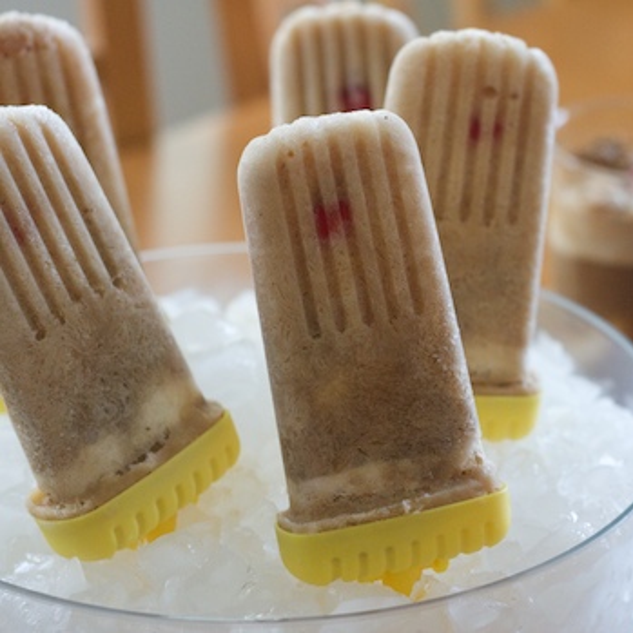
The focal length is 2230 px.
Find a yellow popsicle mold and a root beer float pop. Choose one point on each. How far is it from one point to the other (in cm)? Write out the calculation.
Yellow popsicle mold: pixel (398, 543), depth ≈ 58.4 cm
Root beer float pop: pixel (363, 354), depth ≈ 57.7 cm
Difference across the image ≈ 5.0 cm
Depth difference = 58.4 - 57.7 = 0.7 cm
Total distance = sqrt(difference across the image^2 + depth difference^2) = sqrt(5.0^2 + 0.7^2) = 5.0 cm
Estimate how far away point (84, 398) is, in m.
0.582
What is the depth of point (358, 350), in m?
0.577
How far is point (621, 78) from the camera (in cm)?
118.7
